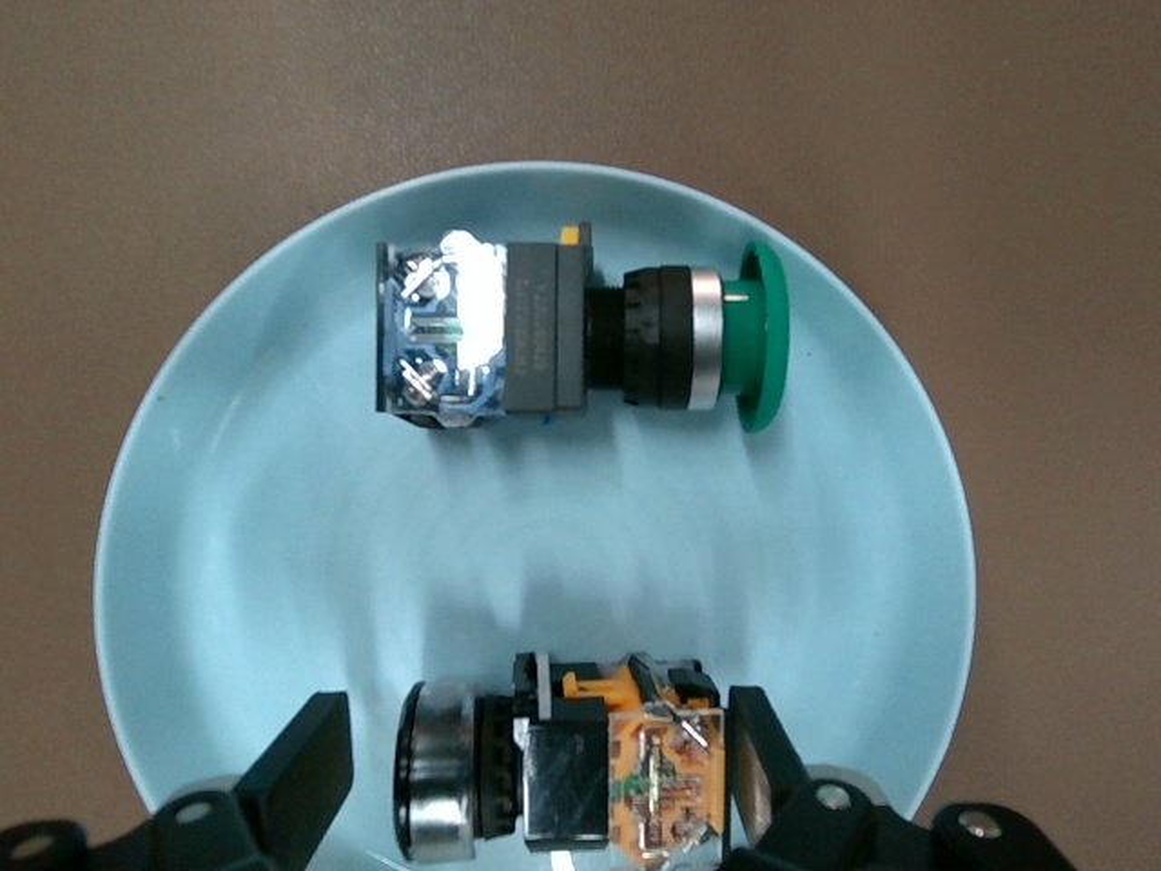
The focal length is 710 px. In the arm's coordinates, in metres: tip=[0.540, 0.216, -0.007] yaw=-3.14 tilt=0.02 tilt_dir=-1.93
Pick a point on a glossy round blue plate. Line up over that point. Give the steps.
Glossy round blue plate: at (220, 547)
Going straight down, the gripper lands at: (542, 709)
Gap right in the image ≈ -0.073 m
Gap up in the image ≈ 0.040 m
Image right, in the arm's axes = (cos(yaw), sin(yaw)) = (cos(-3.14), sin(-3.14)) = (-1.000, -0.002)
Image up, in the arm's axes = (-sin(yaw), cos(yaw)) = (0.002, -1.000)
Move = gap right * image right + gap up * image up = -0.073 * (-1.000, -0.002) + 0.040 * (0.002, -1.000) = (0.073, -0.040) m
Goal = tip + move = (0.540, 0.216) + (0.073, -0.040) = (0.613, 0.176) m
Distance to move = sqrt(0.073^2 + (-0.040)^2) = 0.083 m
Lined up to begin with (within 0.02 m)? 0.083 >= 0.02, so no
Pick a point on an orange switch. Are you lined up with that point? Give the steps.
Orange switch: at (565, 782)
Going straight down, the gripper lands at: (542, 709)
Gap right in the image ≈ 0.006 m
Gap up in the image ≈ -0.002 m
Image right, in the arm's axes = (cos(yaw), sin(yaw)) = (cos(-3.14), sin(-3.14)) = (-1.000, -0.002)
Image up, in the arm's axes = (-sin(yaw), cos(yaw)) = (0.002, -1.000)
Move = gap right * image right + gap up * image up = 0.006 * (-1.000, -0.002) + (-0.002) * (0.002, -1.000) = (-0.006, 0.002) m
Goal = tip + move = (0.540, 0.216) + (-0.006, 0.002) = (0.534, 0.218) m
Distance to move = sqrt((-0.006)^2 + 0.002^2) = 0.006 m
Lined up (within 0.02 m)? 0.006 < 0.02, so yes
